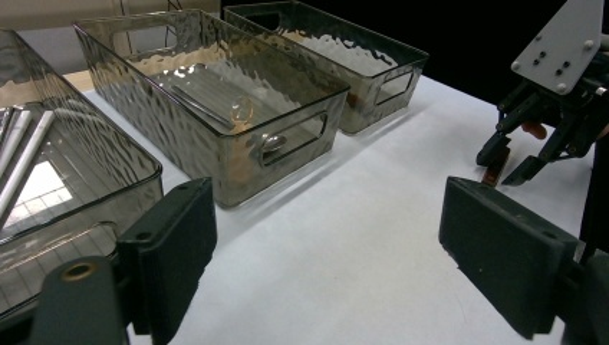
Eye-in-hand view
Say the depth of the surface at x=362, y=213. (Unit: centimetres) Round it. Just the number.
28

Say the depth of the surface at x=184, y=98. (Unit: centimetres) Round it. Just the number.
38

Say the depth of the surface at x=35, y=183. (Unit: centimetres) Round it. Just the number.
25

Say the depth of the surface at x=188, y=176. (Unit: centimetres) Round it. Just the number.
28

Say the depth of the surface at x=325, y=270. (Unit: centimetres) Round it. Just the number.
23

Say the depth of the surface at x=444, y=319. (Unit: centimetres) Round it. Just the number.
22

